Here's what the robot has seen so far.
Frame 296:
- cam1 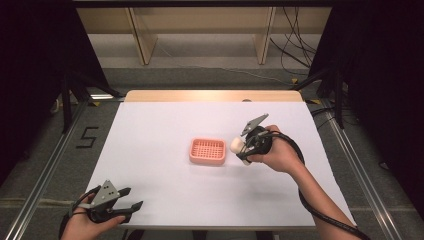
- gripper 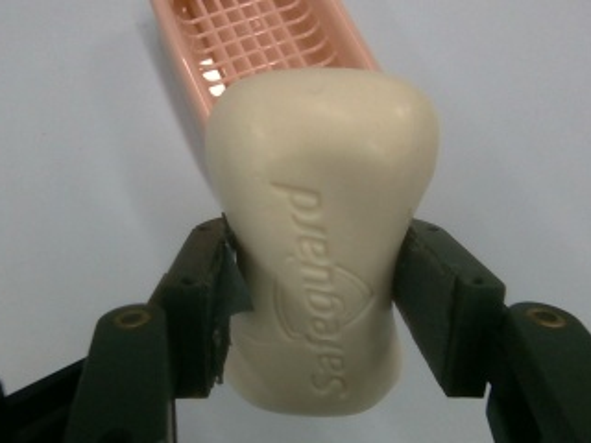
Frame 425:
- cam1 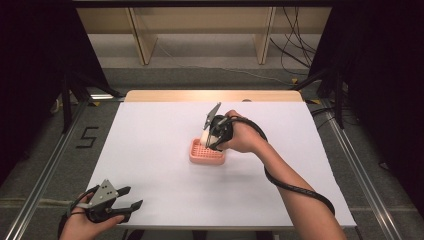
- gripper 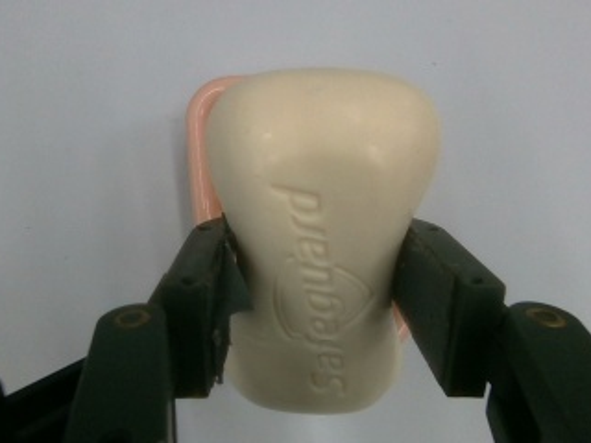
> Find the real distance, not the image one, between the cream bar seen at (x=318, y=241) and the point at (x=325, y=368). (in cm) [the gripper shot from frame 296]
3.1 cm.
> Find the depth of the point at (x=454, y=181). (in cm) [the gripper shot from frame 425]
20.7 cm.
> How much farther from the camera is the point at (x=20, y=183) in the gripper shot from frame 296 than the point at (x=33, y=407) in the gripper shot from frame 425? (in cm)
12.7 cm.
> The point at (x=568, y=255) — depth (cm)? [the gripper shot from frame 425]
21.3 cm.
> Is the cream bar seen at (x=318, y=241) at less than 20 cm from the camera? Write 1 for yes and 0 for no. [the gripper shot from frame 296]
1
